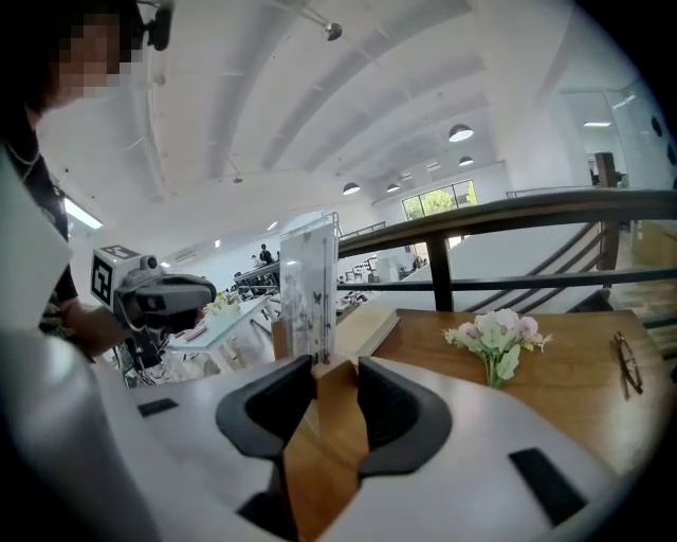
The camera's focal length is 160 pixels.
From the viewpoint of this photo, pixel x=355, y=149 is 4.1m away.
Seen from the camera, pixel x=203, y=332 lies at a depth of 1.0m.
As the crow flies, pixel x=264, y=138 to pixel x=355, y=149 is 2.6m.
